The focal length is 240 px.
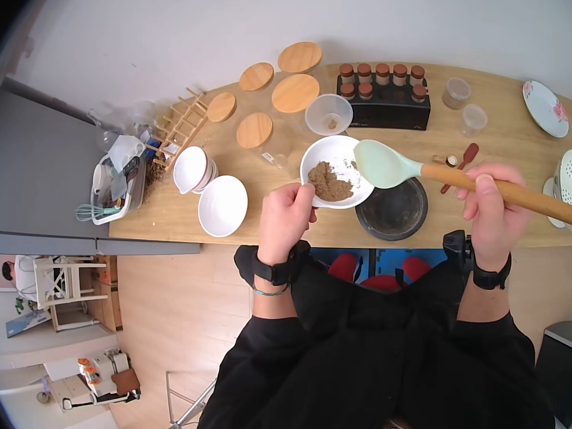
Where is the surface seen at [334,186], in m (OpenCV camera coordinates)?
(0.075, -0.044, 0.361)

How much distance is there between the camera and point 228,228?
55.6 centimetres

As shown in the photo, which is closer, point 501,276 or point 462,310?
point 501,276

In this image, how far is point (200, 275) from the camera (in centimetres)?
161.6

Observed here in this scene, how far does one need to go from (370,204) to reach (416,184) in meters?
0.10

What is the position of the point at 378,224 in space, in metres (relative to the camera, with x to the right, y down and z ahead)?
(0.185, 0.019, 0.451)

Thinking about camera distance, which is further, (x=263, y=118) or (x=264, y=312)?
(x=263, y=118)

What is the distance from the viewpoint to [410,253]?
0.97m

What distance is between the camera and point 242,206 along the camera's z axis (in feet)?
1.77

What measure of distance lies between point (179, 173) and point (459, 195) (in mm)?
606

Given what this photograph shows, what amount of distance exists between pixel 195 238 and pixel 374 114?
22.62 inches

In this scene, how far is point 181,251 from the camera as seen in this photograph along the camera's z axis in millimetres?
1660

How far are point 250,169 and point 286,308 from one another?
38.2 cm

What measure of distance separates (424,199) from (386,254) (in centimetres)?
70.0

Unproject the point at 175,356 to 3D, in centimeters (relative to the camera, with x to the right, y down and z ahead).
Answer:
(-110.3, 129.0, 178.9)

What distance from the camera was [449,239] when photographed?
0.773 feet

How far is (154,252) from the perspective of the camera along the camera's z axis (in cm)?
178.9

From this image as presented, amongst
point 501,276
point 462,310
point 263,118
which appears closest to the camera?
point 501,276

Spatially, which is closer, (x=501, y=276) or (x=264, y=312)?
(x=501, y=276)

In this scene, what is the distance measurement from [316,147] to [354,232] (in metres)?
0.25

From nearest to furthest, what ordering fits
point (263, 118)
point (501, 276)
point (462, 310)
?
1. point (501, 276)
2. point (462, 310)
3. point (263, 118)

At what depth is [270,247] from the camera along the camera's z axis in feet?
1.04

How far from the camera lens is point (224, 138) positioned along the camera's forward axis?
668mm
